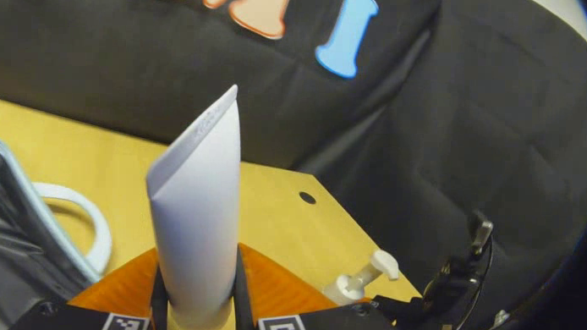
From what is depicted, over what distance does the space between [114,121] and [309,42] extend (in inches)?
19.22

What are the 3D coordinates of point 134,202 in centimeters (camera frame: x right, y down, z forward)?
(-22.1, 6.8, 33.4)

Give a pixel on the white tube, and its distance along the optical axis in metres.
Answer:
(196, 220), 0.073 metres

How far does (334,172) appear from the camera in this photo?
0.935m

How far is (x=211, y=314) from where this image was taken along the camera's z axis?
105 millimetres

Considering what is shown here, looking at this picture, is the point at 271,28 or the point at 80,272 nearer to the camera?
the point at 80,272

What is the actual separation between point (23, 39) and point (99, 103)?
0.223m

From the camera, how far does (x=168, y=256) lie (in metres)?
0.078

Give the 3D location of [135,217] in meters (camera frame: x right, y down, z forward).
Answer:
(-0.204, 0.087, 0.313)

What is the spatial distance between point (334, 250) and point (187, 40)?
0.548 meters

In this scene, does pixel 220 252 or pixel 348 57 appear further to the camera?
pixel 348 57

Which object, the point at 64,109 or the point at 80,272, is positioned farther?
the point at 64,109

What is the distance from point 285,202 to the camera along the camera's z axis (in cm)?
60.9

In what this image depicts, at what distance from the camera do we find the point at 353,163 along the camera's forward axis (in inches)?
36.94

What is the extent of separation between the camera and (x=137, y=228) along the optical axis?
297 millimetres

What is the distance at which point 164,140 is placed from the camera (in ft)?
1.786

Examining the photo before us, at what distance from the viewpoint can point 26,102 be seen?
0.323m

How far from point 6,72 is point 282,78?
613 millimetres
